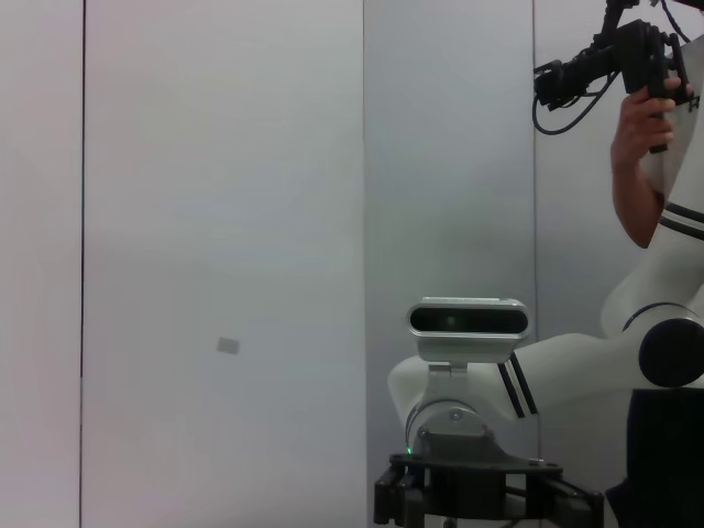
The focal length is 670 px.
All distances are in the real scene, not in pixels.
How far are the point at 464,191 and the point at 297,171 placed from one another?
1.385 feet

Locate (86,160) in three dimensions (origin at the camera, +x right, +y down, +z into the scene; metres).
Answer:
(-0.346, -0.144, 0.905)

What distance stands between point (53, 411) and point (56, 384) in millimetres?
34

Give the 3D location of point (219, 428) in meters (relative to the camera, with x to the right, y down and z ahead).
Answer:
(-0.176, 0.227, 0.946)

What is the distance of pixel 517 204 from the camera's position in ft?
4.258

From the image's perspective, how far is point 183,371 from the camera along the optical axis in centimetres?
93.5

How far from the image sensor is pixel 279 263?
3.192 feet

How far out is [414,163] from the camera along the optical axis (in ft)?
4.161

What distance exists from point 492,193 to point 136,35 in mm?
697

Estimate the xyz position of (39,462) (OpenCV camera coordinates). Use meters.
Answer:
(-0.376, 0.241, 0.834)

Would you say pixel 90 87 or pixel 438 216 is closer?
pixel 90 87

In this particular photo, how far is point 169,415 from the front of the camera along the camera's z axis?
0.930 meters

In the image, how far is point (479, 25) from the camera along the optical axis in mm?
1335

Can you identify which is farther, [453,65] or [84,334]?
[453,65]

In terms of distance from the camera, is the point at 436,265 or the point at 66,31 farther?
the point at 436,265

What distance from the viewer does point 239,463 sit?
952 mm

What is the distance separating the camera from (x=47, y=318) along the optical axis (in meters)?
0.846

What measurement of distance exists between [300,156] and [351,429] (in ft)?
1.346

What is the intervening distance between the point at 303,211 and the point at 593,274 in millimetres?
622

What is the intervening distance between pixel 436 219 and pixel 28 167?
0.712 metres

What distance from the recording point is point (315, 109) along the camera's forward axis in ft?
3.255
